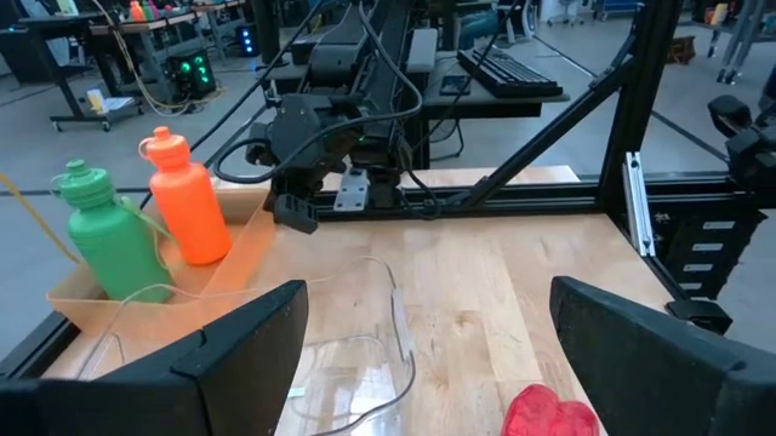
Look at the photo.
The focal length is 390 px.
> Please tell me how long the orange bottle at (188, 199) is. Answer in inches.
Maybe 7.9 inches.
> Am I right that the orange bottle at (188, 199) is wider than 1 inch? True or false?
true
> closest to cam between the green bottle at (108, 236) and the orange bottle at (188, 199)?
The green bottle is closest.
